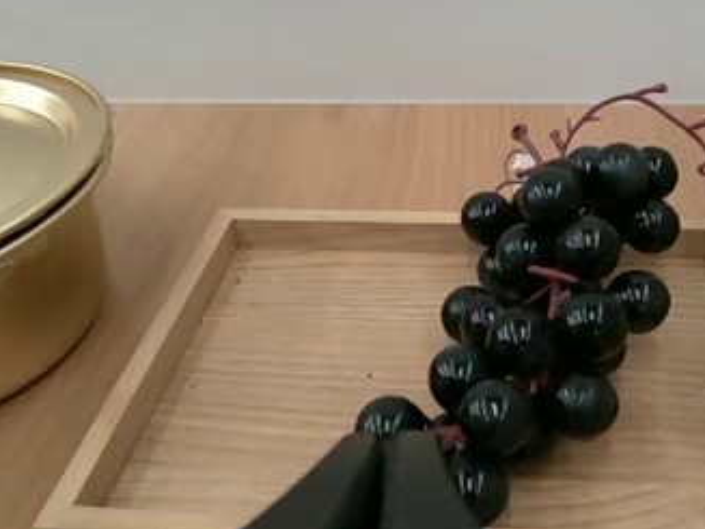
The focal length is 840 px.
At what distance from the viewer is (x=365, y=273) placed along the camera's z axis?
35.0cm

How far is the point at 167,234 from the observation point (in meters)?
0.41

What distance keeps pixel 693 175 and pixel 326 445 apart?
0.764 feet

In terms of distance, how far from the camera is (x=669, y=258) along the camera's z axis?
33.0 cm

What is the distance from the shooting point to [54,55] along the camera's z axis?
518 mm

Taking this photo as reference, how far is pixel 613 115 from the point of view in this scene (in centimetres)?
45.0

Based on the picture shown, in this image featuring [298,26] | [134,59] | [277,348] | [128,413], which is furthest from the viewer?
[134,59]

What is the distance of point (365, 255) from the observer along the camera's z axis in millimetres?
358

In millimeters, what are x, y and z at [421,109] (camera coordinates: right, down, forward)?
(40, -90, 483)

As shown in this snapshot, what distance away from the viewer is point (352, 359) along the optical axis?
30.9 centimetres

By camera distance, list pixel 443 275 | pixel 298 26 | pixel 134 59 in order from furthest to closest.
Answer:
pixel 134 59 > pixel 298 26 > pixel 443 275

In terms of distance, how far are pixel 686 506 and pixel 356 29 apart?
321 mm

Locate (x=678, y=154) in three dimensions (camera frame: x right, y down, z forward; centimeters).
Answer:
(16.7, -5.7, 41.2)

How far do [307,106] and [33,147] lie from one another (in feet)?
0.65

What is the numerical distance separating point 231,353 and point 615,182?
0.15 m

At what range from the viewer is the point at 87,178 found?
313 millimetres

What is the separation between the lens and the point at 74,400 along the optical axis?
0.32m

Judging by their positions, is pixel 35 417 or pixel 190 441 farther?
pixel 35 417

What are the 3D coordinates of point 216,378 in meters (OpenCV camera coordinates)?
(-0.047, 0.040, 0.311)

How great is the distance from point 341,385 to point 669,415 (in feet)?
0.37

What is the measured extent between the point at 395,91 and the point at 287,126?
0.07 meters

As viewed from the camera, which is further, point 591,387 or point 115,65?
point 115,65
